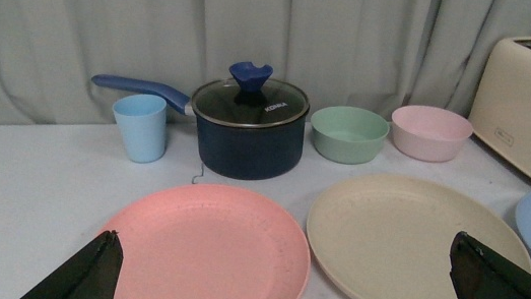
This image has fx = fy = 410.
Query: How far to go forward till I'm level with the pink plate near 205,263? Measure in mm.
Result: 239
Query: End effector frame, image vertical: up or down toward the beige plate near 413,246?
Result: down
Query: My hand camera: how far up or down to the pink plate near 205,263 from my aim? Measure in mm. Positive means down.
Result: 256
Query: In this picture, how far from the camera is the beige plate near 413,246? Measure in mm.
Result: 452
